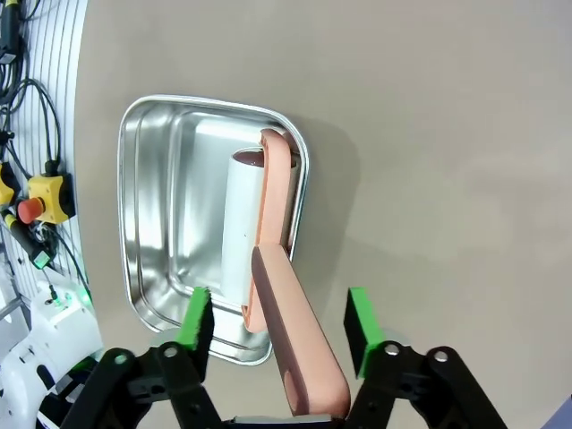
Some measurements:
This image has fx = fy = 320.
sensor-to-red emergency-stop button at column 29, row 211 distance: 16.2 inches
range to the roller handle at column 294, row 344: 4.3 inches
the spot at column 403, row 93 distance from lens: 7.6 inches
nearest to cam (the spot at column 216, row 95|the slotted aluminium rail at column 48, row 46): the spot at column 216, row 95
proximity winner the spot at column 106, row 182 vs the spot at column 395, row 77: the spot at column 395, row 77
